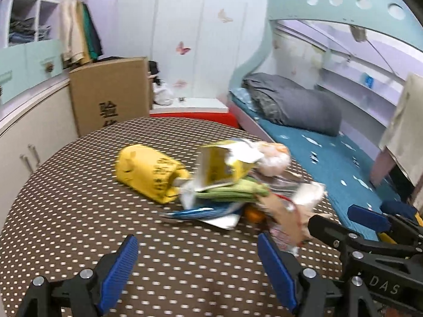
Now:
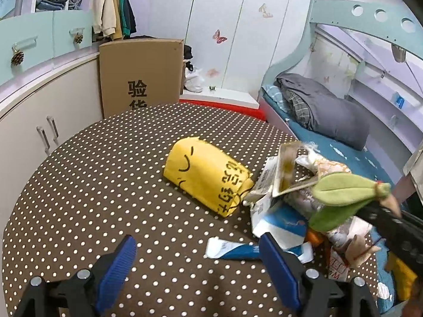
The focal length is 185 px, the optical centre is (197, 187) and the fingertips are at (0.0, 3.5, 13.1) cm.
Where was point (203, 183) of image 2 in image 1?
[143, 179]
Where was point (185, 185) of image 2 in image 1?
[133, 183]
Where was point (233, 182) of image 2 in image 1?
[162, 173]
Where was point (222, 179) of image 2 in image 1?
[152, 172]
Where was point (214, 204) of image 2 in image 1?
[154, 194]
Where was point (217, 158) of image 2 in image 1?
[151, 157]
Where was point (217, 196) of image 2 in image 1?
[152, 187]
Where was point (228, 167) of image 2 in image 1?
[158, 162]
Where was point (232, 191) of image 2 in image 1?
[161, 180]
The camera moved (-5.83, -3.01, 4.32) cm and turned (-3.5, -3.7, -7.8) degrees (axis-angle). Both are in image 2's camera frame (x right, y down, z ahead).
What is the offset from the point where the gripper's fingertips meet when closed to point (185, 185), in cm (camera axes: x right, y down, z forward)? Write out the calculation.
Match in image 1: (133, 183)
Lens distortion: too large to triangulate
Estimated depth ≈ 20.6 cm
Right of the camera = (x − centre x) × depth ÷ focal length = (185 − 197) × 20.6 ÷ 185 = -1.3 cm
Down from the camera = (y − centre y) × depth ÷ focal length = (185 − 187) × 20.6 ÷ 185 = -0.2 cm
Offset = (right, down, depth) − fingertips = (-1.3, -0.2, 20.6) − (0.0, 3.5, 13.1) = (-1.3, -3.7, 7.5) cm
Is that point where the fingertips would close? no
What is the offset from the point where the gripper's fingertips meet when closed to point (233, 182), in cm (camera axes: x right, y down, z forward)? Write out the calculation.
Match in image 1: (162, 173)
Lens distortion: small
Without the rotation = (162, 173) rotated by (3.5, 3.7, 7.8) degrees = (177, 158)
Shift in x = 177 − 233 = -56 px
Pixels from centre = 177 − 197 = -20 px
Depth = (focal length × move right − pixels from centre × move ahead) ÷ shift = (185 × (-5.83) − (-20) × 4.32) ÷ (-56) = (-1078.55 − (-86.4)) ÷ (-56) = -992.15 ÷ (-56) = 17.7 cm
Right of the camera = (x − centre x) × depth ÷ focal length = (233 − 197) × 17.7 ÷ 185 = 3.4 cm
Down from the camera = (y − centre y) × depth ÷ focal length = (182 − 187) × 17.7 ÷ 185 = -0.5 cm
Offset = (right, down, depth) − fingertips = (3.4, -0.5, 17.7) − (0.0, 3.5, 13.1) = (3.4, -4.0, 4.6) cm
Is that point where the fingertips would close? no
